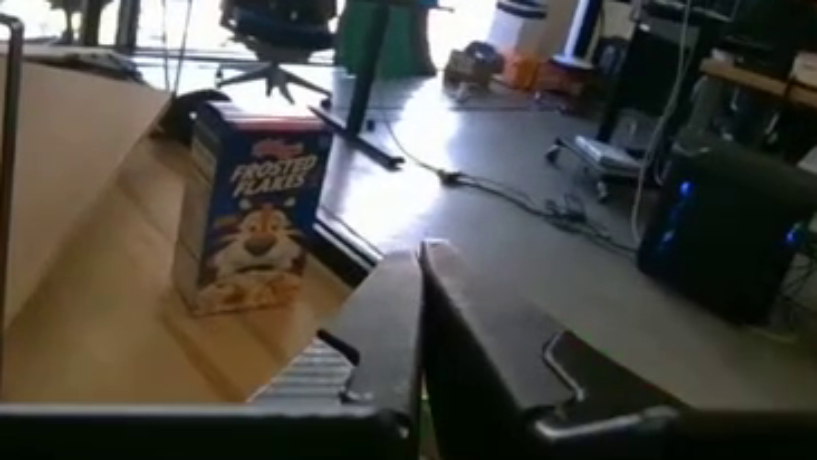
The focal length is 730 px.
> Can you confirm the box at (260, 150) lies to the right of the end effector? Return a boolean.
false
> Estimate how much forward motion is left before the fingertips draw even with the box at (260, 150). Use metres.
0.285 m
